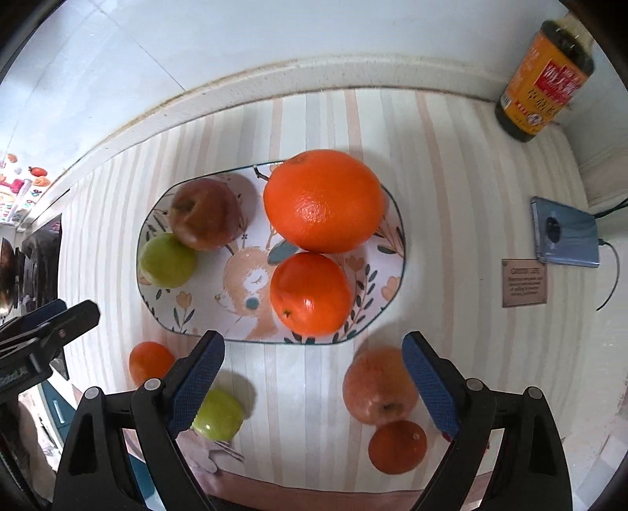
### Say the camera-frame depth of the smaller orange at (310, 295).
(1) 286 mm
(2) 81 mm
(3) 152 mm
(3) 152 mm

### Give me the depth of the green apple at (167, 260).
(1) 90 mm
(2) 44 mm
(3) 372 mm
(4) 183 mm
(4) 183 mm

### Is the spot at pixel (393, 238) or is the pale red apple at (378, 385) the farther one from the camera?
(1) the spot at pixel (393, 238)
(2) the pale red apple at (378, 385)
(1) the spot at pixel (393, 238)

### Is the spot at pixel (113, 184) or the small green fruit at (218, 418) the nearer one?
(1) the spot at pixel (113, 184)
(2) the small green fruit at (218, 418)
(2) the small green fruit at (218, 418)

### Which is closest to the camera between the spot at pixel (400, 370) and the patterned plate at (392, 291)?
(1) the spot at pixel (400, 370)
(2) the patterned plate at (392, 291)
(1) the spot at pixel (400, 370)

